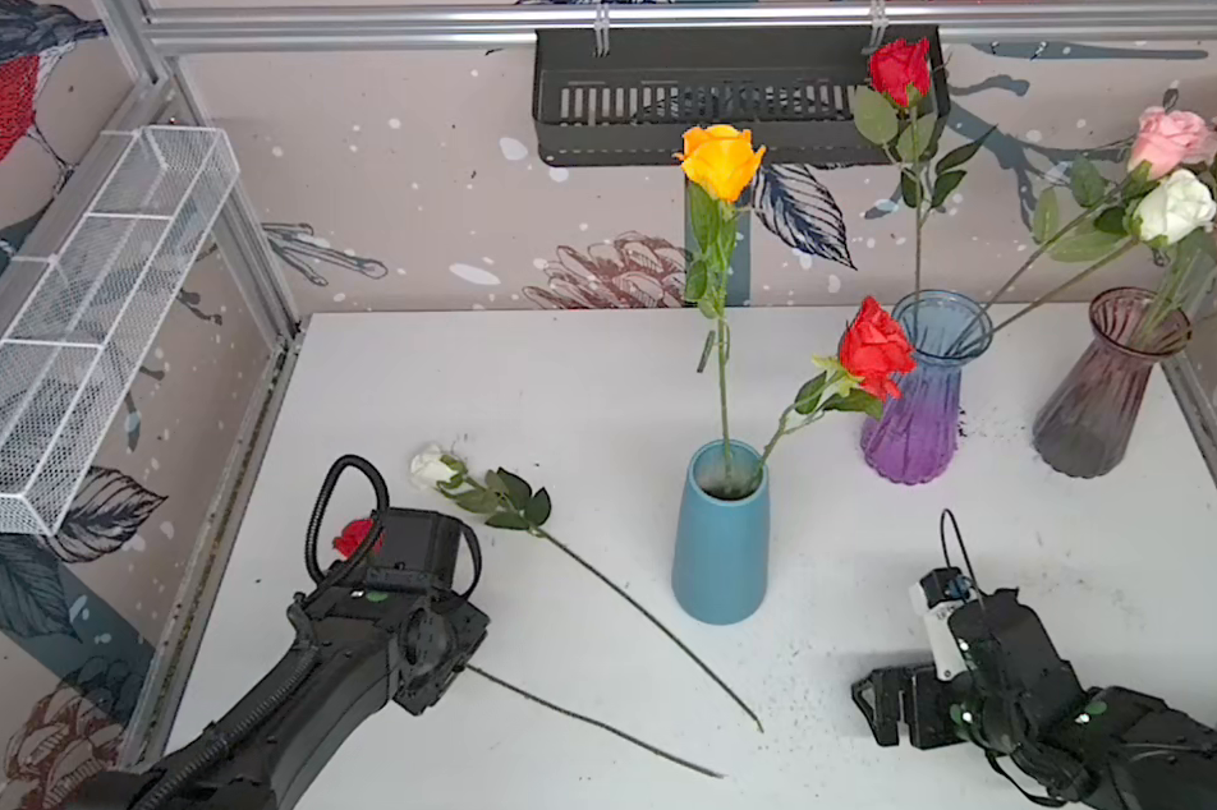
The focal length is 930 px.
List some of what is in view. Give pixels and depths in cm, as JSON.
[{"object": "smoky pink glass vase", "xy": [1087, 417], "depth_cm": 101.4}, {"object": "dark red rose flower", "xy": [895, 109], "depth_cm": 86.8}, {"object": "pink rose flower", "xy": [1165, 142], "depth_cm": 77.5}, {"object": "teal ceramic vase", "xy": [721, 544], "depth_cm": 85.3}, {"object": "orange rose flower", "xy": [716, 161], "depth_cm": 73.3}, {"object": "black hanging wire basket", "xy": [638, 99], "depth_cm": 110.4}]
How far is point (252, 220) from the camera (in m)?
1.171
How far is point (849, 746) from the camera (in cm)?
87.1
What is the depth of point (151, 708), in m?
0.954
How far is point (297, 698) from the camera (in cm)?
53.5
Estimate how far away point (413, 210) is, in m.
1.170
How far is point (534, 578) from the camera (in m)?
0.994
